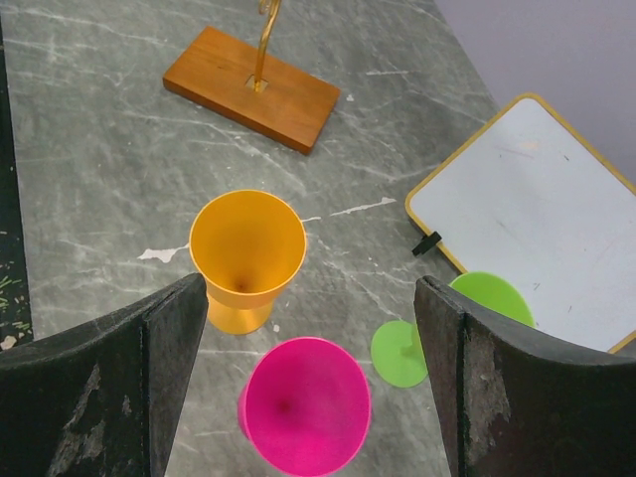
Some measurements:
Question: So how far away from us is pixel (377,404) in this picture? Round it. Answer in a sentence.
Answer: That's 16in.

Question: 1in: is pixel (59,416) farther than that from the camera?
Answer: Yes.

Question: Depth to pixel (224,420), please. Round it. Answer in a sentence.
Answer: Pixel (224,420) sits about 15in away.

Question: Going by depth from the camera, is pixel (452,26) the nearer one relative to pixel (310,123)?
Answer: No.

